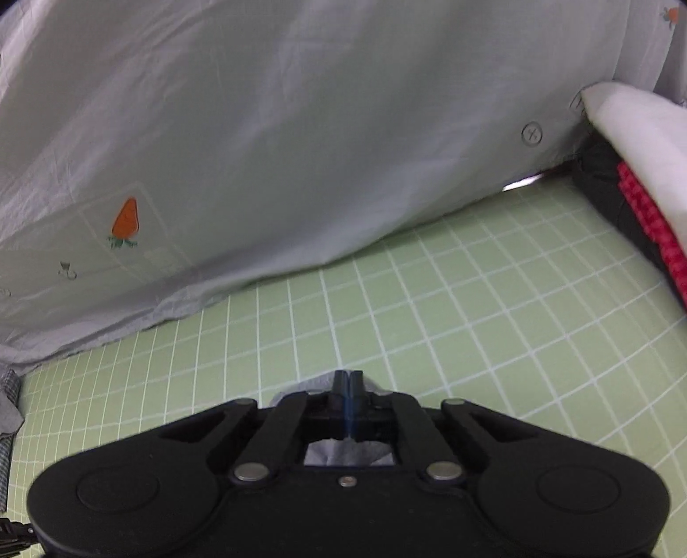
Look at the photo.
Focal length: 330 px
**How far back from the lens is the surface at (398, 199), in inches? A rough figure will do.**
12 in

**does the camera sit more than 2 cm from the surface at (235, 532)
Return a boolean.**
true

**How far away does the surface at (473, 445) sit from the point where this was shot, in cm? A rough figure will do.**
6 cm

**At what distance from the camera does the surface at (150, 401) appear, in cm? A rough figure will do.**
29 cm

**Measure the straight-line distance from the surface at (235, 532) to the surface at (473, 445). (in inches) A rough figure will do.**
2 in

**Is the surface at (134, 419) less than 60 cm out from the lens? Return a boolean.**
true

